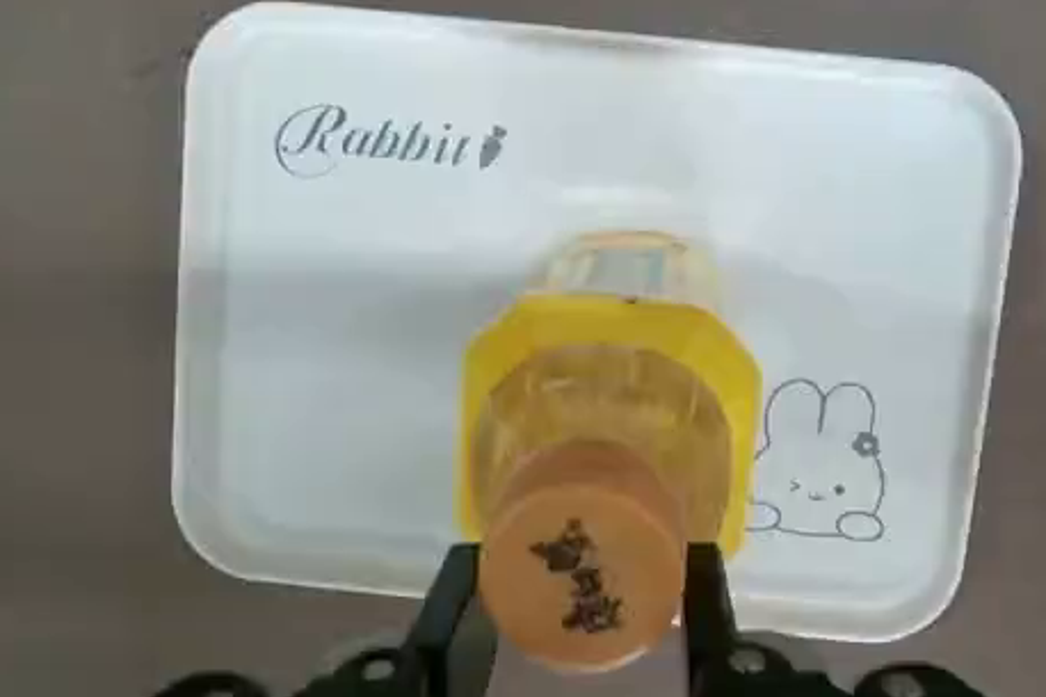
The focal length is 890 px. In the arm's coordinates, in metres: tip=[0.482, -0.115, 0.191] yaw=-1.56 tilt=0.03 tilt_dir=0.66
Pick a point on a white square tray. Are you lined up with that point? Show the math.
White square tray: pixel (846, 186)
Spot straight below the gripper: (589, 581)
Error right in the picture ≈ 0.083 m
Error up in the picture ≈ 0.069 m
Picture right, in the arm's axes = (cos(yaw), sin(yaw)) = (cos(-1.56), sin(-1.56)) = (0.011, -1.000)
Picture up, in the arm's axes = (-sin(yaw), cos(yaw)) = (1.000, 0.011)
Move = error right × picture right + error up × picture up = 0.083 × (0.011, -1.000) + 0.069 × (1.000, 0.011) = (0.070, -0.082) m
Goal = tip + move = (0.482, -0.115) + (0.070, -0.082) = (0.552, -0.197) m
Length of the move = √(0.070² + (-0.082)²) = 0.108 m
Lined up (within 0.02 m)? 0.108 ≥ 0.02, so no
